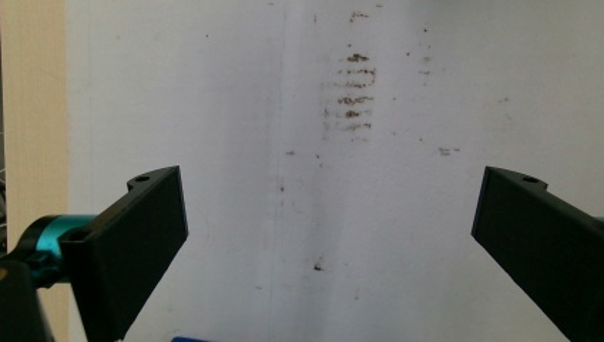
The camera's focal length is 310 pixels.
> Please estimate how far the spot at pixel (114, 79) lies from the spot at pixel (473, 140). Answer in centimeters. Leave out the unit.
31.5
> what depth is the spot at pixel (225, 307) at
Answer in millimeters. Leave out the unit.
285
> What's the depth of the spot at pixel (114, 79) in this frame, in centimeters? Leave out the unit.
28.0
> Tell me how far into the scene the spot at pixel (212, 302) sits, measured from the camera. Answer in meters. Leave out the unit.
0.287
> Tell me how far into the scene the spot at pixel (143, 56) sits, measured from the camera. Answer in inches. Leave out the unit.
10.8
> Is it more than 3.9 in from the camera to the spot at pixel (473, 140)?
yes
